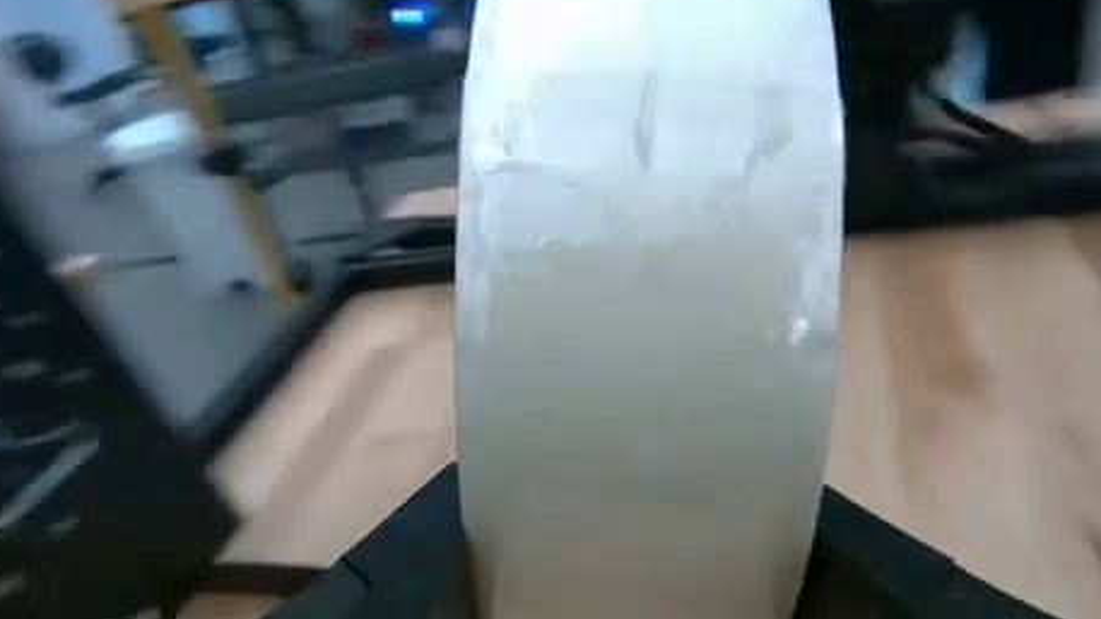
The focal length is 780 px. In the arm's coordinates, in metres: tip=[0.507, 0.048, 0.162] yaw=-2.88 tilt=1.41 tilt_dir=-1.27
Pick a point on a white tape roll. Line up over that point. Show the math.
White tape roll: at (654, 138)
Where the gripper would land: (639, 503)
Gap right in the image ≈ 0.012 m
Gap up in the image ≈ -0.007 m (as if seen from straight overhead; perspective puts the point's pixel above the landing spot)
Image right, in the arm's axes = (cos(yaw), sin(yaw)) = (cos(-2.88), sin(-2.88)) = (-0.966, -0.259)
Image up, in the arm's axes = (-sin(yaw), cos(yaw)) = (0.259, -0.966)
Move = gap right × image right + gap up × image up = 0.012 × (-0.966, -0.259) + (-0.007) × (0.259, -0.966) = (-0.013, 0.004) m
New position = tip + move = (0.507, 0.048) + (-0.013, 0.004) = (0.494, 0.052) m
Length of the move = √((-0.013)² + 0.004²) = 0.014 m
Lined up before the move (within 0.02 m)? 0.014 < 0.02, so yes
